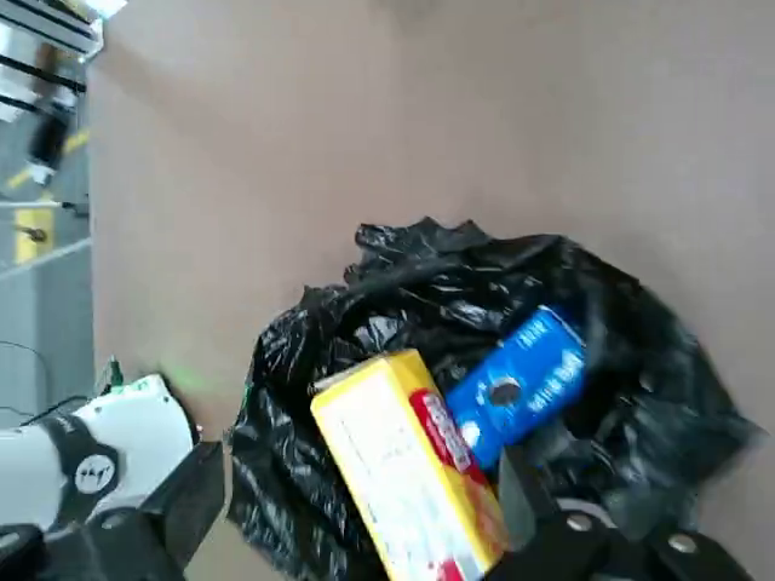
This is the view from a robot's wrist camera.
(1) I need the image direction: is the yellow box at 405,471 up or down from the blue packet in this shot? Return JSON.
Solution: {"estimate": "down"}
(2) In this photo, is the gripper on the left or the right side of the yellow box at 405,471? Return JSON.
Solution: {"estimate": "left"}
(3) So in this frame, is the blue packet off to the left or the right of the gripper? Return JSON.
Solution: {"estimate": "right"}
